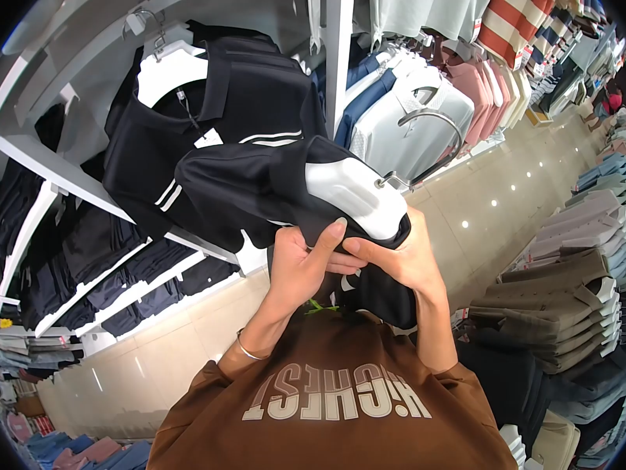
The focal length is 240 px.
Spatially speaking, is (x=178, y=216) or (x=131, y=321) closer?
(x=178, y=216)

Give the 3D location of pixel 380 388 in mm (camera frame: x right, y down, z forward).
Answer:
(71, 161, 208)

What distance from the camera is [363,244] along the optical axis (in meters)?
0.238

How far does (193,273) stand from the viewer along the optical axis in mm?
1273

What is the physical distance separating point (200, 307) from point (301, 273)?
1.398 metres

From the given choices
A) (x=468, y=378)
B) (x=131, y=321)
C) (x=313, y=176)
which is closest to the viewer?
(x=313, y=176)

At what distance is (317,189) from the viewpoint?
0.248m

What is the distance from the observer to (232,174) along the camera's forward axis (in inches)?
10.35

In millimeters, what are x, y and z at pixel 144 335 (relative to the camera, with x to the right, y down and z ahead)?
(-1272, 748, 1359)

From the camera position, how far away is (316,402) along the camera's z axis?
192 millimetres

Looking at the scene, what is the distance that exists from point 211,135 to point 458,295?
155.6 cm

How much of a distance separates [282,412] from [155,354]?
1822mm

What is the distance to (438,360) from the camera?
0.911 feet

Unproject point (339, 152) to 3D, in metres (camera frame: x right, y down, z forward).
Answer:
(0.028, -0.086, 0.241)

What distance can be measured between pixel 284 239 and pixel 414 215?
0.460 feet

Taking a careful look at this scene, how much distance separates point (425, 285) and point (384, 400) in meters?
0.129

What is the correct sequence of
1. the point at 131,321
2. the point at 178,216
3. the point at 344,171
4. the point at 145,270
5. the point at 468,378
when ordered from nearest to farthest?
1. the point at 344,171
2. the point at 468,378
3. the point at 178,216
4. the point at 145,270
5. the point at 131,321

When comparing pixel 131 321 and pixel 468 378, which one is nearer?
pixel 468 378

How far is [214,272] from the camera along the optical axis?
130.1 centimetres

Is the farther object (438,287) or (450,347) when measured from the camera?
(450,347)

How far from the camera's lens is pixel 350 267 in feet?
0.837

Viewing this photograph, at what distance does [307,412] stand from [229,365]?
16.6 cm

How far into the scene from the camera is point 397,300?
12.04 inches
